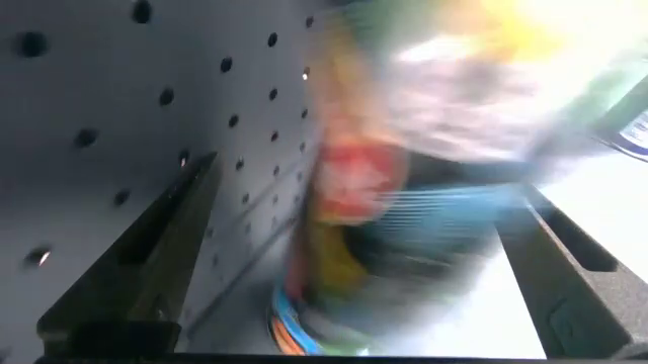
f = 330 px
the depth at the surface at (626, 190)? Use cm. Reply in plain English.
Answer: I'd say 34.3 centimeters.
